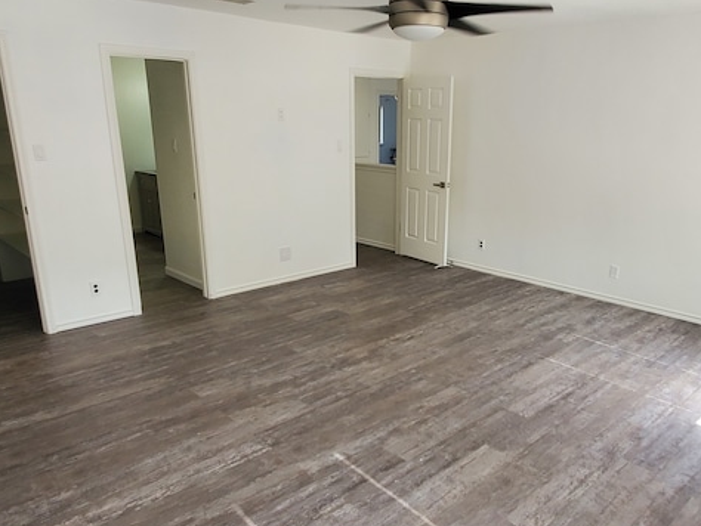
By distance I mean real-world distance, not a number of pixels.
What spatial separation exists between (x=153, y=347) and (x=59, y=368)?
591 mm

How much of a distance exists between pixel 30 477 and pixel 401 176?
4808mm

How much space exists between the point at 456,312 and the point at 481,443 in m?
2.04

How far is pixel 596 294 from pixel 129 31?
4532 mm

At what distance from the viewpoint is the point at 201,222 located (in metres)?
5.07

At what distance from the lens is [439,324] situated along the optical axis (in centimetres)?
445

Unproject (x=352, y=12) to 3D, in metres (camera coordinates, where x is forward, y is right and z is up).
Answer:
(4.44, 0.03, 1.98)

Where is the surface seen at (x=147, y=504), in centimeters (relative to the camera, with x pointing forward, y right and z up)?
(242, -88, -105)

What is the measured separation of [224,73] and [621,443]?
4.21m

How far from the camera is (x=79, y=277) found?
4.50 meters

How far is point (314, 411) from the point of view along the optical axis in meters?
3.15

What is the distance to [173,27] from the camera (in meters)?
4.59

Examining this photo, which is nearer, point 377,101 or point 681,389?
point 681,389

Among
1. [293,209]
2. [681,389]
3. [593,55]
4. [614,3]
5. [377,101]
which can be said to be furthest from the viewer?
[377,101]

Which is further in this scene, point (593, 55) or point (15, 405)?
point (593, 55)

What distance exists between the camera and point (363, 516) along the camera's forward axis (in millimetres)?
2293

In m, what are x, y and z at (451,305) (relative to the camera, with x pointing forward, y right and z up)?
(4.92, 0.93, -0.39)

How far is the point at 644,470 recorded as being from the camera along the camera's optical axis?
2.50 metres

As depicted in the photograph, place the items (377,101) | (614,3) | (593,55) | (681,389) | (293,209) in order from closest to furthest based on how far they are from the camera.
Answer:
(681,389), (614,3), (593,55), (293,209), (377,101)

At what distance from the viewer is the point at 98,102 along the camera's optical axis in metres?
4.35

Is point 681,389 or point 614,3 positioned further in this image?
point 614,3

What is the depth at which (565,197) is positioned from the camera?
16.8 ft

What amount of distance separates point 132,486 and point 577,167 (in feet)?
14.4
